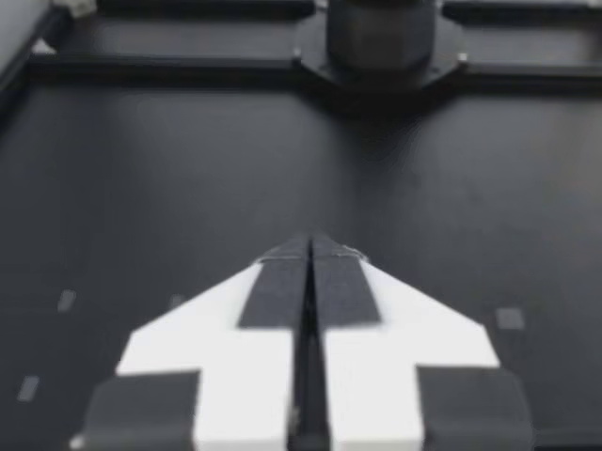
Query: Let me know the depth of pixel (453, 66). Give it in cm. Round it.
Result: 68
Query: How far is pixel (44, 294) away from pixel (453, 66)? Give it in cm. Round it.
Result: 48
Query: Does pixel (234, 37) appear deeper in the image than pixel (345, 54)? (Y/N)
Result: Y
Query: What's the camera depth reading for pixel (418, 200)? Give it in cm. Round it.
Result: 55
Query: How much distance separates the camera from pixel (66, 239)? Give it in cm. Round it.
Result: 53
